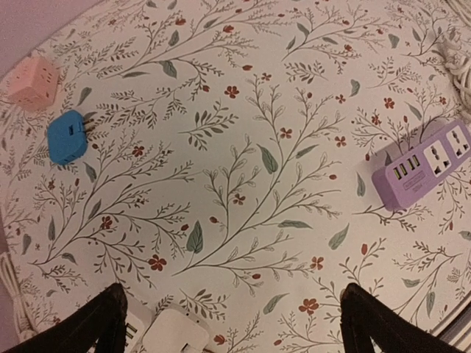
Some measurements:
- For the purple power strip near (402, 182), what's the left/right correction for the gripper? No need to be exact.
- 171 mm to the right
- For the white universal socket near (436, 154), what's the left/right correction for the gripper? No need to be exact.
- 226 mm to the right
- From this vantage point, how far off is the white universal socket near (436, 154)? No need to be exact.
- 216 mm
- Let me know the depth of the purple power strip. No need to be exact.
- 214 mm
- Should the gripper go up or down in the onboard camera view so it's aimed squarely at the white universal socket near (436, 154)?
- up
